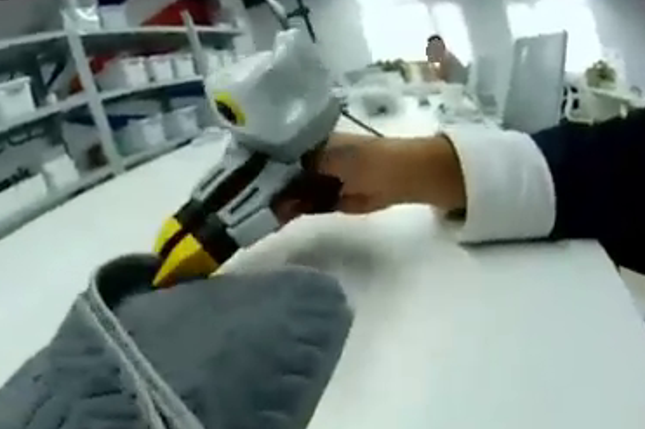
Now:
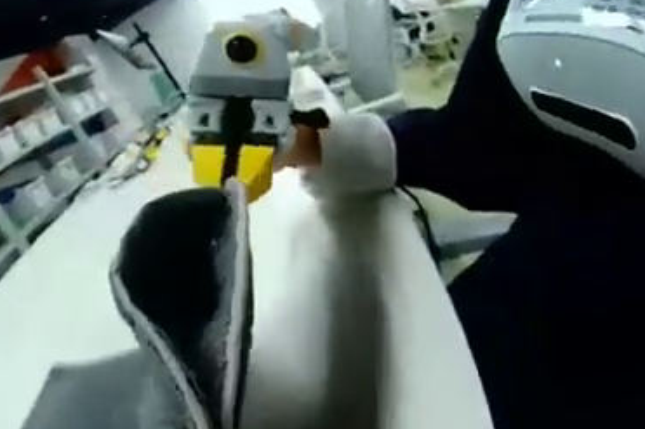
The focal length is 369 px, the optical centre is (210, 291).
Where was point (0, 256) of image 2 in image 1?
[95, 175]
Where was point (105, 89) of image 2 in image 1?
[246, 53]
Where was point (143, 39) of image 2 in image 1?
[302, 14]
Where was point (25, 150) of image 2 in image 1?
[151, 84]
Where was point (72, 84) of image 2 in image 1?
[214, 39]
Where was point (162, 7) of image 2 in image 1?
out of view
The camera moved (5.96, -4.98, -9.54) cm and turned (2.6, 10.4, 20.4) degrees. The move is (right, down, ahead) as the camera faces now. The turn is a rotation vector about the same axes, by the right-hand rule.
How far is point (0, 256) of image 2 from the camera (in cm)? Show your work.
Same point in image 1: (95, 175)
Lens distortion: too large to triangulate
Depth ~ 235.5 cm
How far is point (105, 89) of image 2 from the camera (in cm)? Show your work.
Same point in image 1: (246, 53)
Lens distortion: too large to triangulate
Depth ~ 443.8 cm
